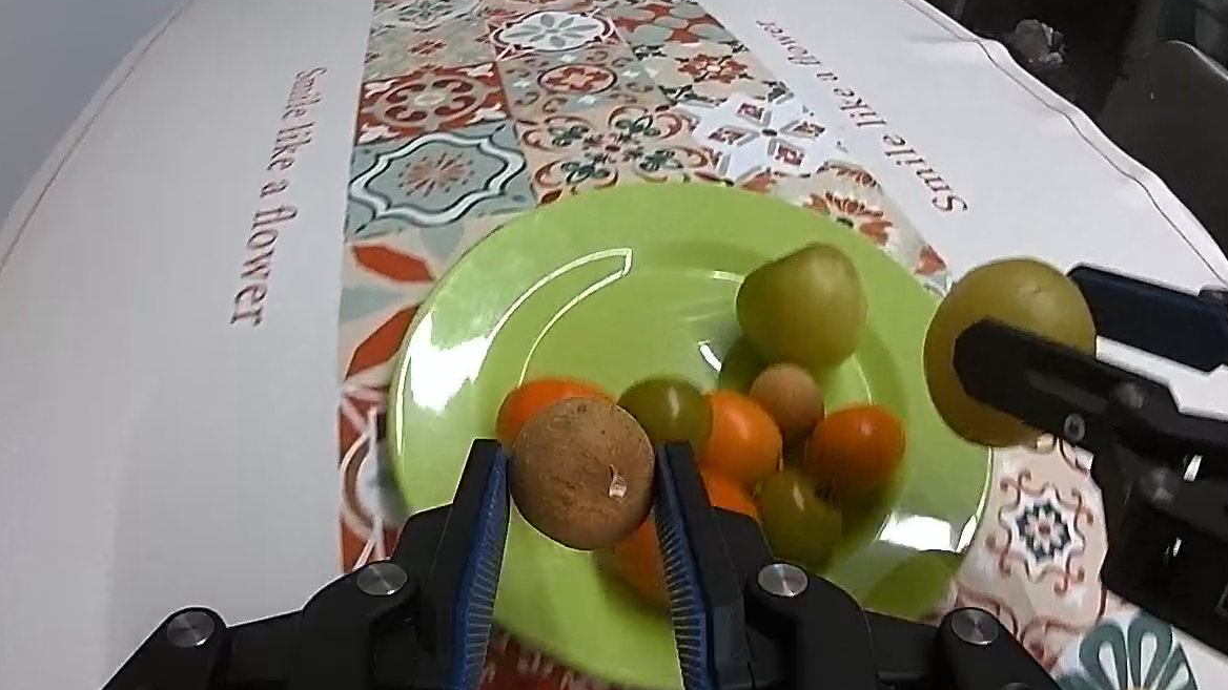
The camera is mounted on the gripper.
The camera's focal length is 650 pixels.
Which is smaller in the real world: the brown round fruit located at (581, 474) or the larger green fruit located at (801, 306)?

brown round fruit

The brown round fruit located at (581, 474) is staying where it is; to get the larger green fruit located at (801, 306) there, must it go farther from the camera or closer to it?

closer

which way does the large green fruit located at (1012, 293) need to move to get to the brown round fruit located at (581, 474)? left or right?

left

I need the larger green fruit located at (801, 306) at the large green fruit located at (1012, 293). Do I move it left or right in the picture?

right

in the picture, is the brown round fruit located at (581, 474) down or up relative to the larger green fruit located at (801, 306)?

down

